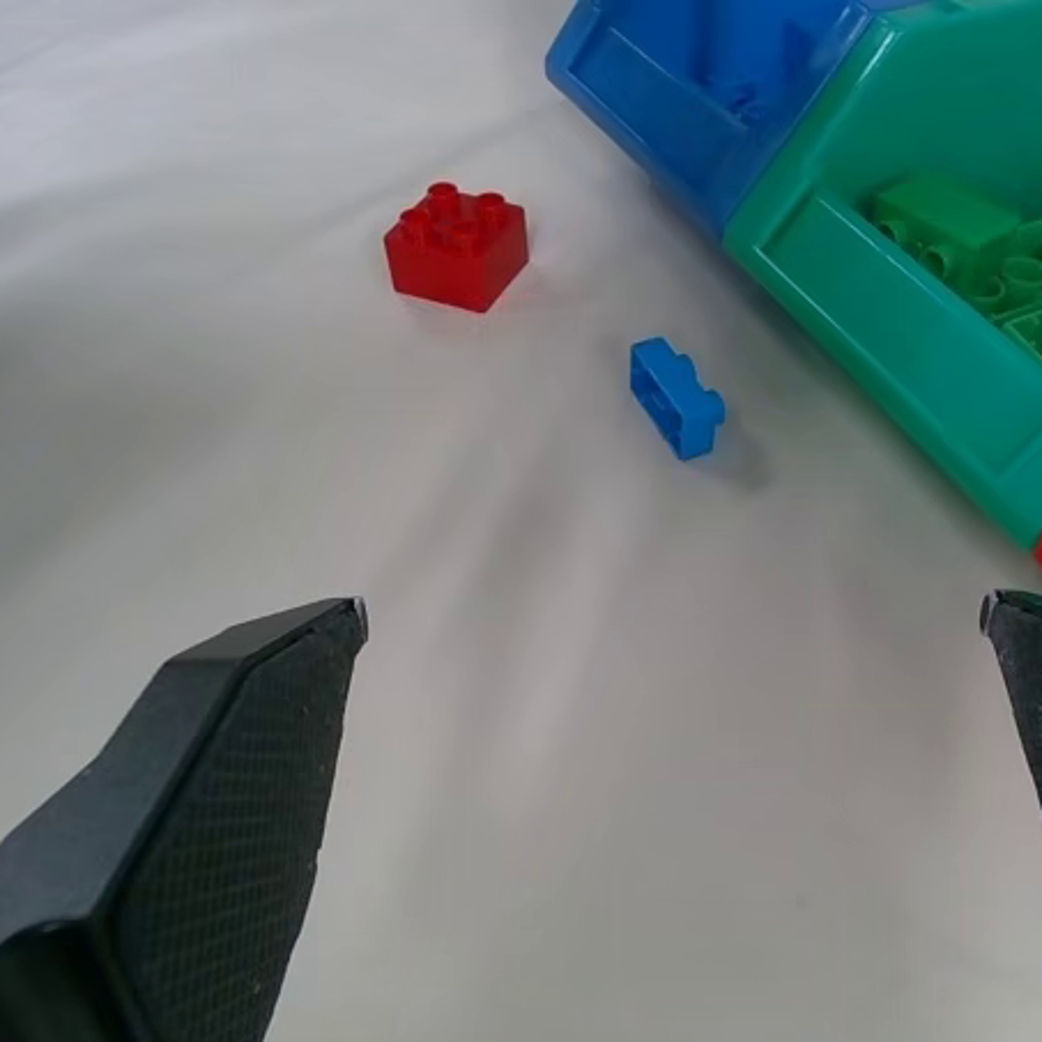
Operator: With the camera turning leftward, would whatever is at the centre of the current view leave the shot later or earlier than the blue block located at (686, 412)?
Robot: later
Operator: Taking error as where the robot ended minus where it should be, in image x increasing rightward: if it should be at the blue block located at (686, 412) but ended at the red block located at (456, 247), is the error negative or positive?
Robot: negative
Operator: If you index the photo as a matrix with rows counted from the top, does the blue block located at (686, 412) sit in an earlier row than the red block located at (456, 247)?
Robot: no
